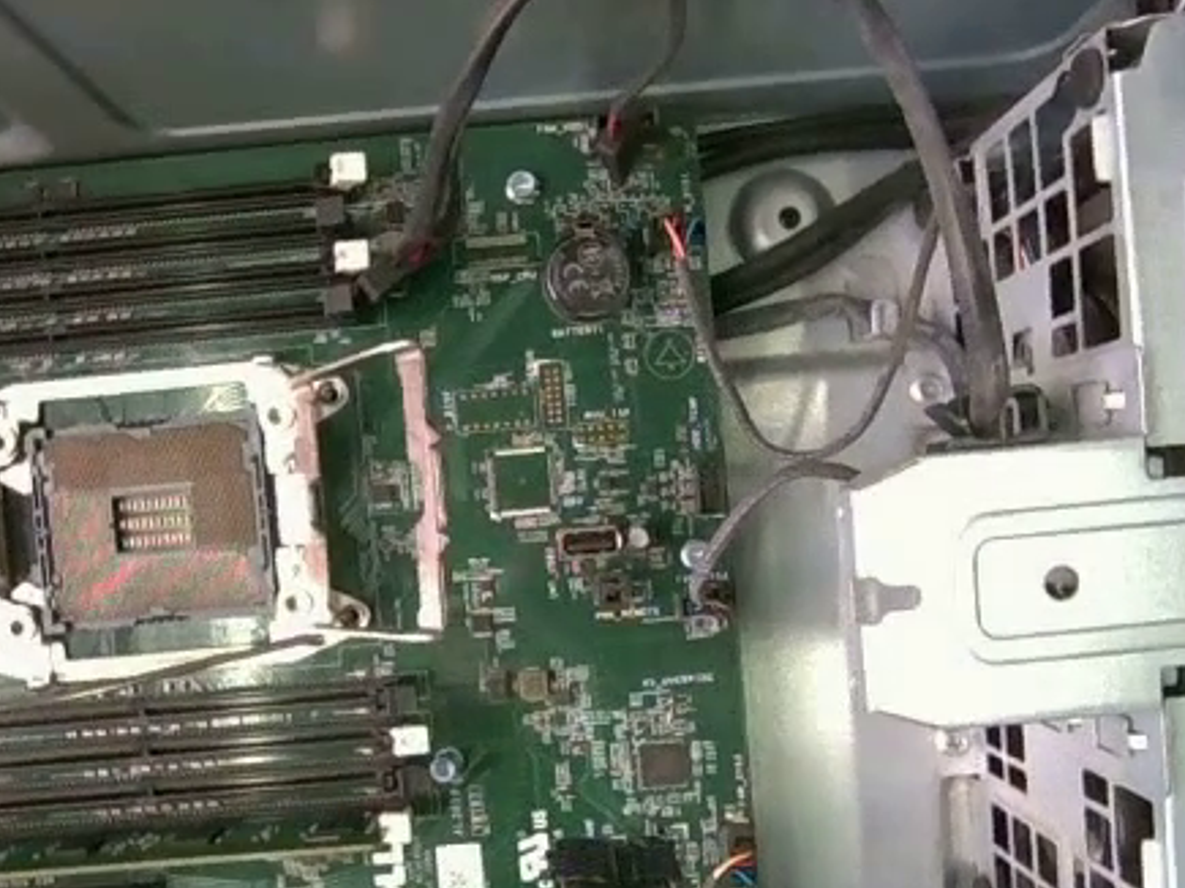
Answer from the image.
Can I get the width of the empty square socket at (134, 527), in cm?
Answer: Just about 5.9 cm.
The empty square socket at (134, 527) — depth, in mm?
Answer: Close to 269 mm.
